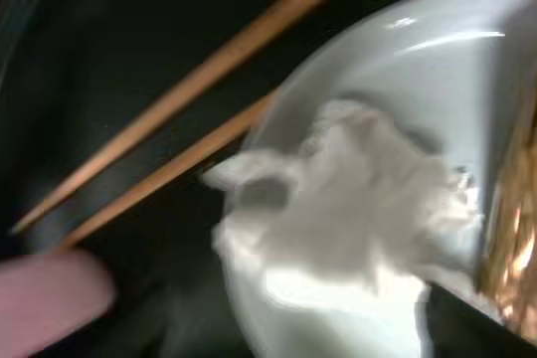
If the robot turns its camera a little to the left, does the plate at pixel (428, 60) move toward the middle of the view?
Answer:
no
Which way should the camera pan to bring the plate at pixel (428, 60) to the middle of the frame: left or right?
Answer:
right
